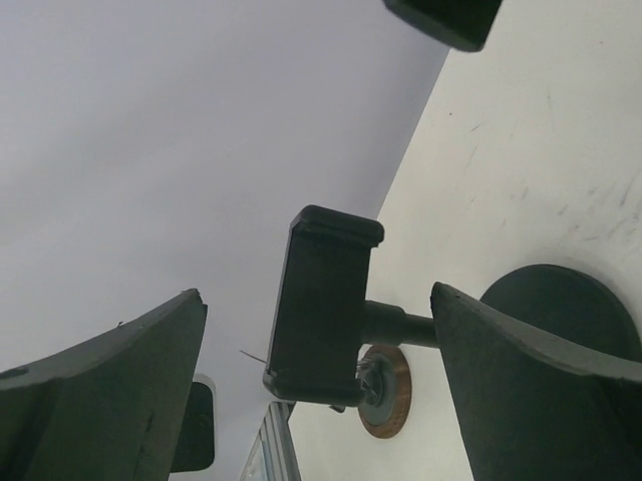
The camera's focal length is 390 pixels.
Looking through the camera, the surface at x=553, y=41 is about 11.8 in away.
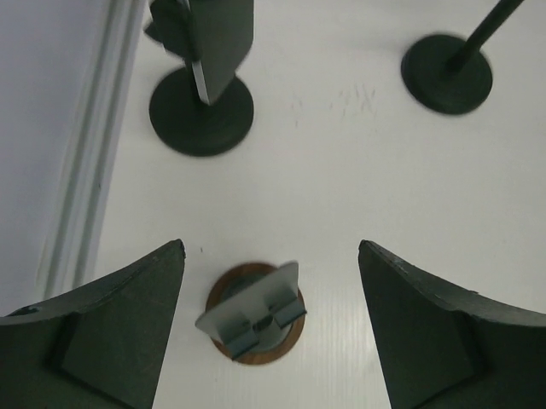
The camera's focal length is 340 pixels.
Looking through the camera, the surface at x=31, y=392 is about 2.4 in away.
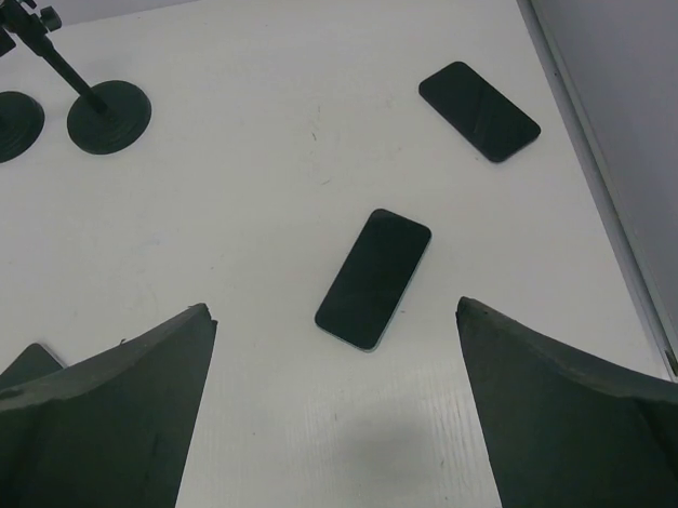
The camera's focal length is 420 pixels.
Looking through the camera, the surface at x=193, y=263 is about 18.3 in away.
